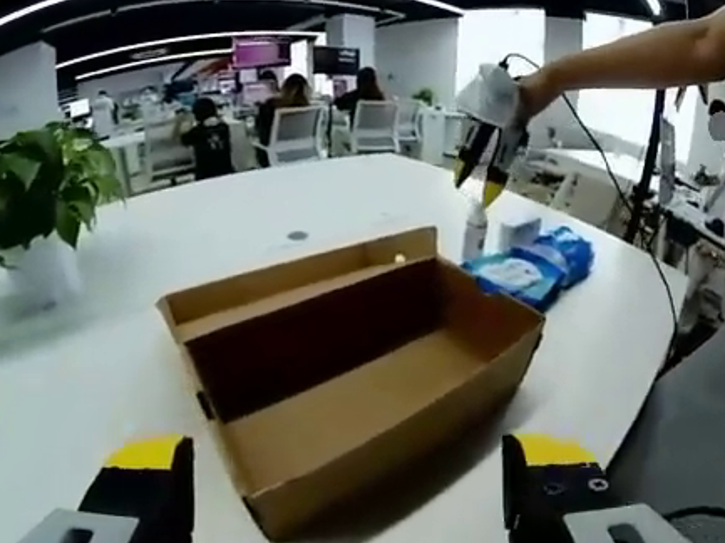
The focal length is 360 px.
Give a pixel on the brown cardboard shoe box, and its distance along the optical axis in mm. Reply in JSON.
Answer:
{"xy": [355, 387], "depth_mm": 340}

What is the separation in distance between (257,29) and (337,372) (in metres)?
7.42

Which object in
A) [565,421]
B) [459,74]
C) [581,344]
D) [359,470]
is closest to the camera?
[359,470]

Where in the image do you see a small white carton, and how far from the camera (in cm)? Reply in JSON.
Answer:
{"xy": [516, 230], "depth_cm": 58.3}

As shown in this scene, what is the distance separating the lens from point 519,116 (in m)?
0.39

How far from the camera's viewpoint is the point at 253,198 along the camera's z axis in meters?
0.86

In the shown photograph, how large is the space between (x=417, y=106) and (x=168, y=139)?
108.97 inches

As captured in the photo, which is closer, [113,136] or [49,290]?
[49,290]

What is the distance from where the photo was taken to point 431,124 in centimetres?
410.6

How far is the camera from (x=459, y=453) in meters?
0.28

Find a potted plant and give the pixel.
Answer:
[29,203]

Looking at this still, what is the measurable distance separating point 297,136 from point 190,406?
2.70m

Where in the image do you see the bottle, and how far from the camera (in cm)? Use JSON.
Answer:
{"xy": [476, 228], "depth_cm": 51.6}

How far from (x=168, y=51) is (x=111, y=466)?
22.952ft

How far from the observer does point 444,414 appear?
0.24 meters

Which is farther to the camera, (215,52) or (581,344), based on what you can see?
(215,52)

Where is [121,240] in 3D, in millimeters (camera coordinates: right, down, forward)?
(-527, -73, 645)

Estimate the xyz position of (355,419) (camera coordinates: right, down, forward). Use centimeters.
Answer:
(-0.5, 13.5, 30.5)

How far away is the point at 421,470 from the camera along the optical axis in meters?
0.26

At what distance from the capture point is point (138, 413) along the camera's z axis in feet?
0.93

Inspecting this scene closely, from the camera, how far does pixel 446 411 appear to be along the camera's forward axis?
236 mm
